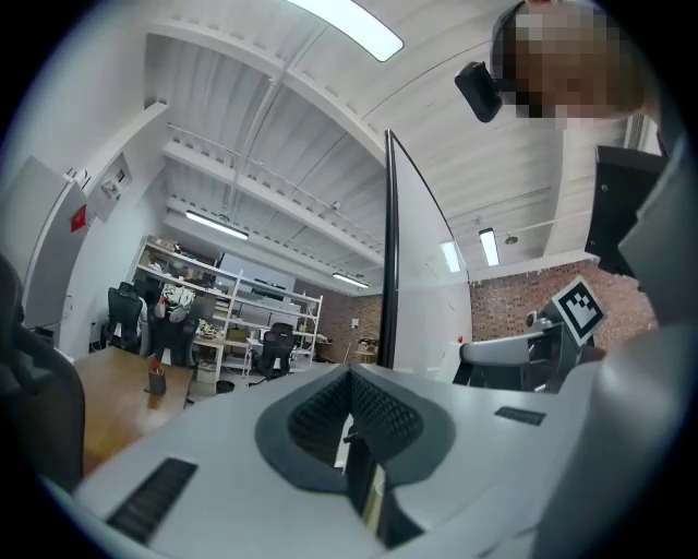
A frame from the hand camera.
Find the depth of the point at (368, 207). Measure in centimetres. 275.9 cm.
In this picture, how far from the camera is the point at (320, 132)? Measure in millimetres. 1562 mm.
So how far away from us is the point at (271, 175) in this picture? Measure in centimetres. 220.6 cm.
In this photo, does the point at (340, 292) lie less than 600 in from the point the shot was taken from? Yes.
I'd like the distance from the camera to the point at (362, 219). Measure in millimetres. 3088 mm.
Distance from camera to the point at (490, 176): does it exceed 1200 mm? Yes.
